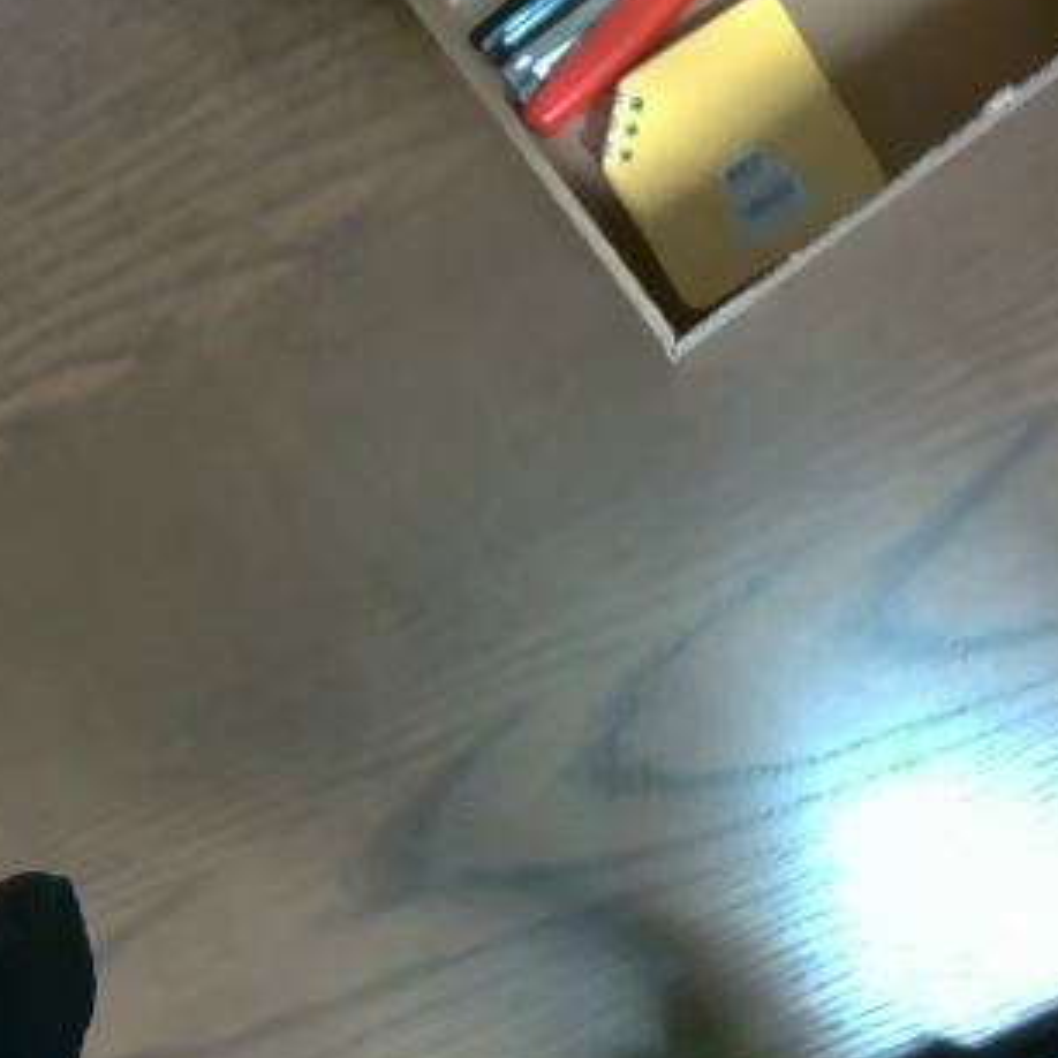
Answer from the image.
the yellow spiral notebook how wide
About 7.9 cm

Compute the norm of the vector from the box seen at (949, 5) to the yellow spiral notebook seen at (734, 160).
About 9.0 cm

